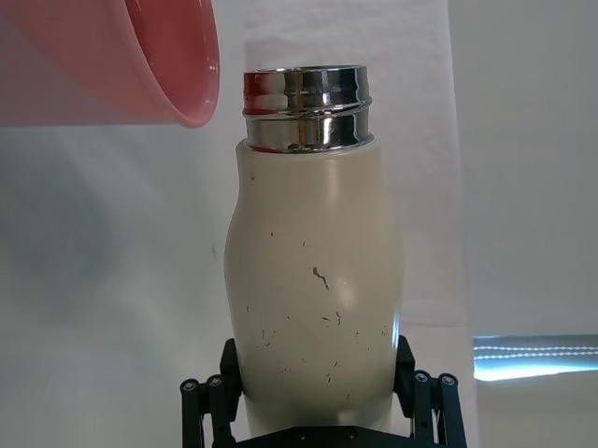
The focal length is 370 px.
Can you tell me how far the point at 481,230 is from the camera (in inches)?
27.47

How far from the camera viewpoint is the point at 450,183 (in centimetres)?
53.2

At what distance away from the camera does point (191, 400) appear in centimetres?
14.3

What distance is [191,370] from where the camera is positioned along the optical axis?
283mm

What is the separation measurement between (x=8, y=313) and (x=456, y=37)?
2.406ft

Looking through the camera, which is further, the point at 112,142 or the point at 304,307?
the point at 112,142

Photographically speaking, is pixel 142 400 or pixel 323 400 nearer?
pixel 323 400

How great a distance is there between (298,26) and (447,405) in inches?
22.19

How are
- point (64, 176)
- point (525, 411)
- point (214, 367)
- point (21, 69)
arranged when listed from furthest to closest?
point (525, 411)
point (214, 367)
point (64, 176)
point (21, 69)

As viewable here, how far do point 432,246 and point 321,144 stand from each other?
463 mm

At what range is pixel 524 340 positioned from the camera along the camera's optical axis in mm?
711

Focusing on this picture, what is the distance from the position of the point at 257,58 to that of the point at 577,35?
530 millimetres

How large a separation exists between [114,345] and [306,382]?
0.380 ft

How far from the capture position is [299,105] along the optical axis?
0.104m

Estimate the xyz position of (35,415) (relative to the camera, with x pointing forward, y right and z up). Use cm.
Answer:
(14.2, -10.4, -7.2)

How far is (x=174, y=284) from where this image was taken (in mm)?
265

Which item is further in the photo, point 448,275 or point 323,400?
point 448,275

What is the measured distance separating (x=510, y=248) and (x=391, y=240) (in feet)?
2.199

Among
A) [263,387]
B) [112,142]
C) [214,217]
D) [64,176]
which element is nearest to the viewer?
[263,387]

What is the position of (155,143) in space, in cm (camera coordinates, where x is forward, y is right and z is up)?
(25.0, -10.0, 5.9)

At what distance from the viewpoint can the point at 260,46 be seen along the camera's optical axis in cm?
56.1

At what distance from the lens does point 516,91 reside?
63.6 cm

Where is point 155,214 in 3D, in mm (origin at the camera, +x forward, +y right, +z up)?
(244, -97, 10)
